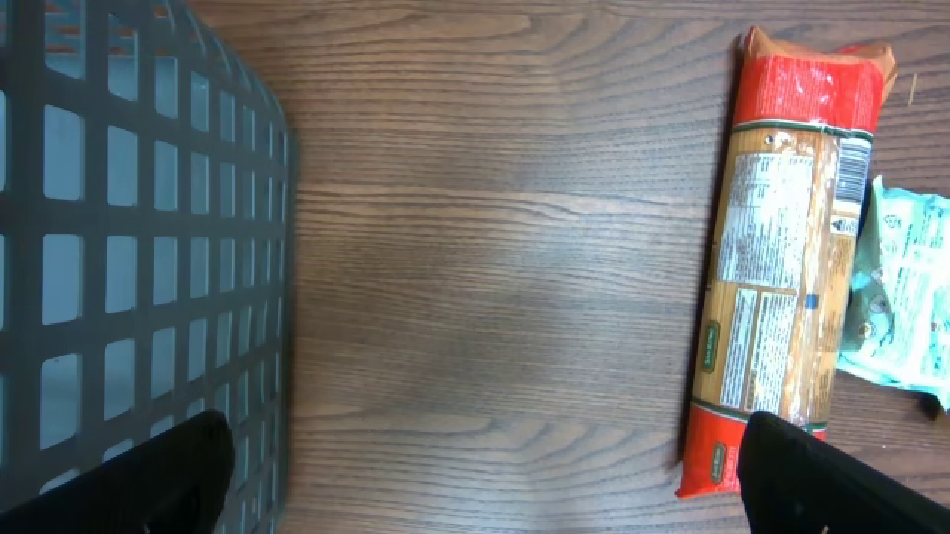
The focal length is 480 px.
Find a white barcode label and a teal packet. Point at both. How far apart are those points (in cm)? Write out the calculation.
White barcode label: at (855, 147), depth ≈ 28.7 cm
Teal packet: at (895, 335), depth ≈ 29.1 cm
Gap in the image plane ≈ 11.7 cm
Depth gap = 29.1 − 28.7 = 0.4 cm
Distance = √(gap in the image plane² + depth gap²) = √(11.7² + 0.4²) = 11.7 cm
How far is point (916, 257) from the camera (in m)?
0.29
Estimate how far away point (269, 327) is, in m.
0.31
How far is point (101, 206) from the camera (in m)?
0.15
